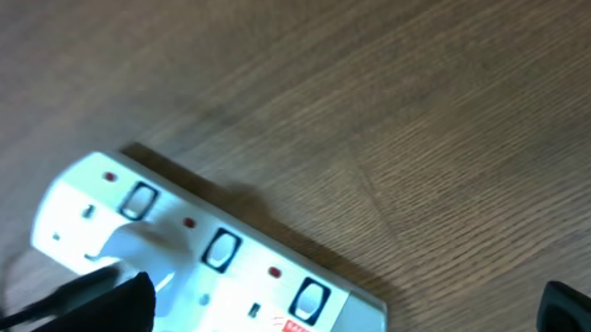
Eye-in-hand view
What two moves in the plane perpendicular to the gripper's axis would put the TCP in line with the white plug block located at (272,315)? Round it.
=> left 4 cm, down 9 cm
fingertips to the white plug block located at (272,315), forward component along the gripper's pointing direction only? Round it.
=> roughly 8 cm
